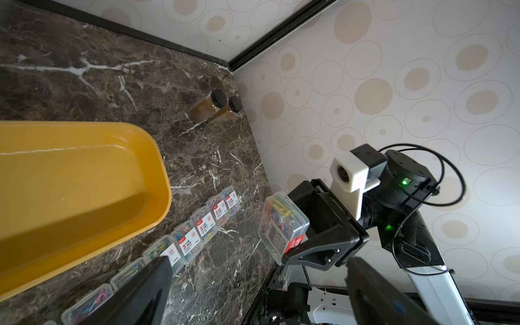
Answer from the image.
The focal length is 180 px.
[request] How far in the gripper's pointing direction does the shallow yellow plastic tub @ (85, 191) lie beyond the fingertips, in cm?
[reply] It's 16.9 cm.
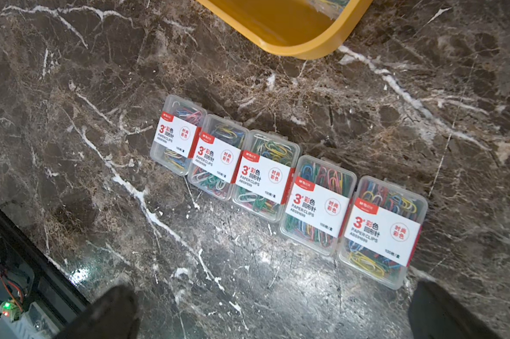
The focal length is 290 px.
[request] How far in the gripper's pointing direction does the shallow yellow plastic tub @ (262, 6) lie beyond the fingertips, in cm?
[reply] It's 24.7 cm.
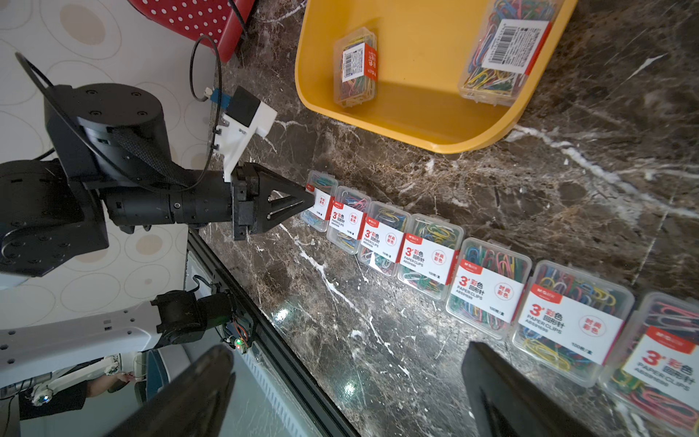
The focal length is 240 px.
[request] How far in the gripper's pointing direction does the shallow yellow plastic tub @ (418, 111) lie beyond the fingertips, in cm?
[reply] It's 21.4 cm.
